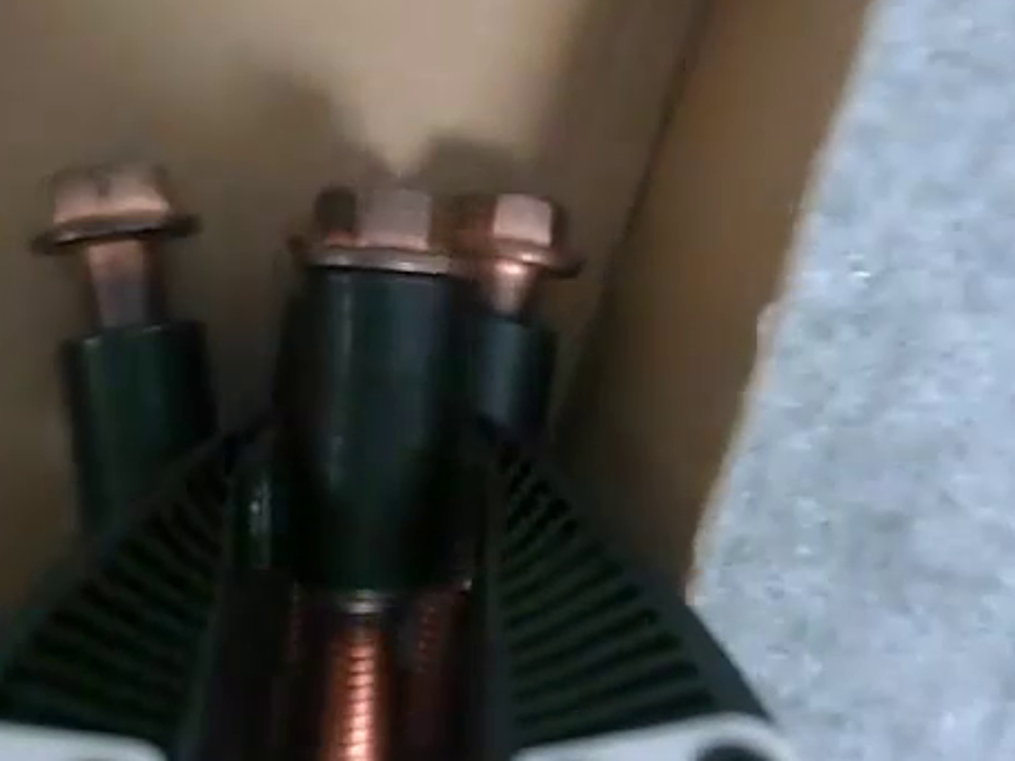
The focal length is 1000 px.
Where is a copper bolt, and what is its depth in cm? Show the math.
Position in the image: (116, 210)
Opposite edges: (89, 291), (140, 162)
Size in pixels = √((140 - 89)² + (291 - 162)²) = 139 px
Real size ≈ 1.7 cm
Distance from the camera = focal length × real size / size in pixels = 1000 × 1.7 / 139 = 12.2 cm
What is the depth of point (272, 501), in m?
0.112
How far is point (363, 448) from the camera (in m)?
0.110
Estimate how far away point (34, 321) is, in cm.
13.8
